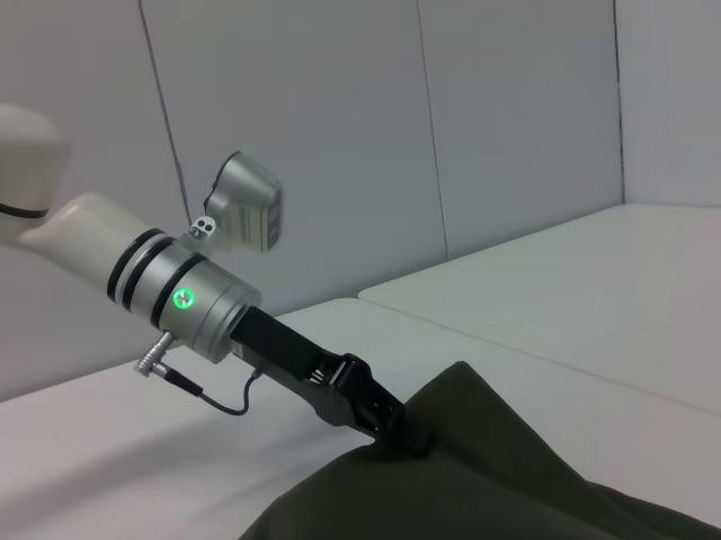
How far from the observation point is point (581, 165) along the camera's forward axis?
117.9 cm

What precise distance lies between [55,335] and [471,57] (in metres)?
0.689

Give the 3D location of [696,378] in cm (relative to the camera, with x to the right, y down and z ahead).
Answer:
(27.1, 8.8, 56.6)

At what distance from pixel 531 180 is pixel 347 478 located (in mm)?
784

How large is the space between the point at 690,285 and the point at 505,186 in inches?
15.08

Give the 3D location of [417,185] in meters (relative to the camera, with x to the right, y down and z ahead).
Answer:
(0.075, -0.130, 1.020)

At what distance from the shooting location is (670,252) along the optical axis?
36.27 inches

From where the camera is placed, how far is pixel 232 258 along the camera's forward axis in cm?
89.7

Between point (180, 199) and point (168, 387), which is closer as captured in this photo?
point (168, 387)

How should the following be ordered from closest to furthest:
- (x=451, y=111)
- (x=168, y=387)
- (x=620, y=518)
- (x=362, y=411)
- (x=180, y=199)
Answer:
(x=620, y=518)
(x=362, y=411)
(x=168, y=387)
(x=180, y=199)
(x=451, y=111)

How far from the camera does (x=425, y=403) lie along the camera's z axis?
0.471 metres

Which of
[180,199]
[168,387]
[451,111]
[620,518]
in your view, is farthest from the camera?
[451,111]

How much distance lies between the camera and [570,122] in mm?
1148

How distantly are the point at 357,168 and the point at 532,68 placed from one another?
0.349 metres

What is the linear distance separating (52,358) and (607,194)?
0.928 m

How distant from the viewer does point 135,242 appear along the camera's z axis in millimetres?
466

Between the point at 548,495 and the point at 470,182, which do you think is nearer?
the point at 548,495

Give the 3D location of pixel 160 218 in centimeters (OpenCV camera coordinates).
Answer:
(-25.4, -6.5, 84.1)

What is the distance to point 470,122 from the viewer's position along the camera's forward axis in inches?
41.25

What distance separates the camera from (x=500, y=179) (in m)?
1.097

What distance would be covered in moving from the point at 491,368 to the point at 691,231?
52.4cm

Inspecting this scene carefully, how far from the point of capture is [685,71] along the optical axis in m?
1.069

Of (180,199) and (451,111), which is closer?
(180,199)
